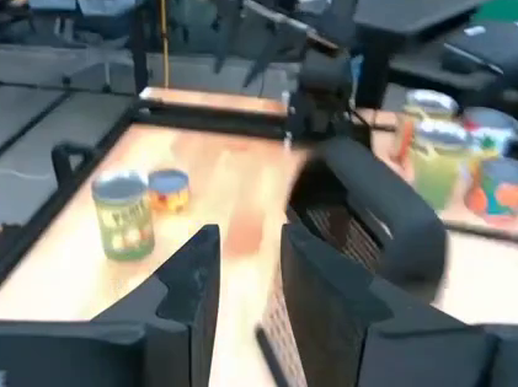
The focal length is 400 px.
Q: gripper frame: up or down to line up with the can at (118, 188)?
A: Down
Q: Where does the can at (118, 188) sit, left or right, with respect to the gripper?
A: Left
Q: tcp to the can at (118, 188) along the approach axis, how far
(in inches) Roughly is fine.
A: 13in
